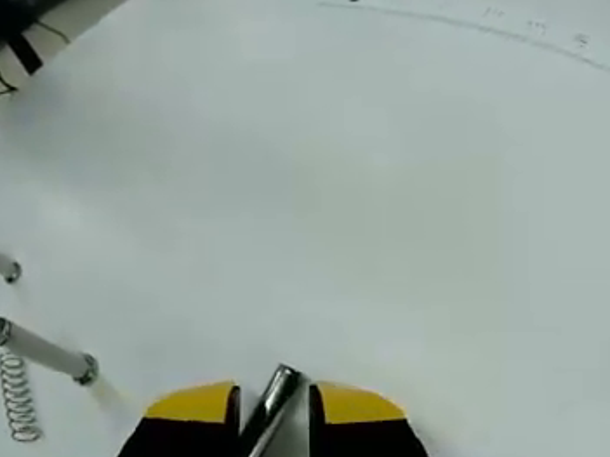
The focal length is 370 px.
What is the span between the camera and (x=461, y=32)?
252 millimetres

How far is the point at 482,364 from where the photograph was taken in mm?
125

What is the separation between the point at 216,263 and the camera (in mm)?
174

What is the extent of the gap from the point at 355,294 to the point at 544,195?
110mm

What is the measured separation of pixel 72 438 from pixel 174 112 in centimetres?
23.3

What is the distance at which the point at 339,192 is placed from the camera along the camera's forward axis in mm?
184

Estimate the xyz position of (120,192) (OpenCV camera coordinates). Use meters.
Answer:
(-0.120, -0.024, 0.220)

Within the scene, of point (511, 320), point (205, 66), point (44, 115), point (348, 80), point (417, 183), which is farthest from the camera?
point (44, 115)

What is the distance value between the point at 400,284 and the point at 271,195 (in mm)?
81

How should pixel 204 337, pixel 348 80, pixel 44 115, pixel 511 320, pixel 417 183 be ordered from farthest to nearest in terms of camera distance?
pixel 44 115 > pixel 348 80 > pixel 417 183 > pixel 204 337 > pixel 511 320

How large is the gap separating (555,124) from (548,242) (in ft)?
0.288

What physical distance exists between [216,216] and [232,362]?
0.261 ft

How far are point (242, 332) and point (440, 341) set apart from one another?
0.270ft

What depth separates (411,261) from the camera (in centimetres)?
15.5

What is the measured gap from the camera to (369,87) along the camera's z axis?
0.228m

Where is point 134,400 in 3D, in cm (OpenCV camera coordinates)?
(-7.4, 7.8, 14.0)

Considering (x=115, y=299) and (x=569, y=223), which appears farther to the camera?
(x=115, y=299)

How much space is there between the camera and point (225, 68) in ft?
0.922

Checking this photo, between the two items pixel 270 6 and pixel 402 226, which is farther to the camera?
pixel 270 6

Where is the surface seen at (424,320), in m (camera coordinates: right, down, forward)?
(0.049, 0.037, 0.140)

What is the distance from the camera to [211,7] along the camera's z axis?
1.269ft

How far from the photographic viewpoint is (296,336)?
5.77 inches
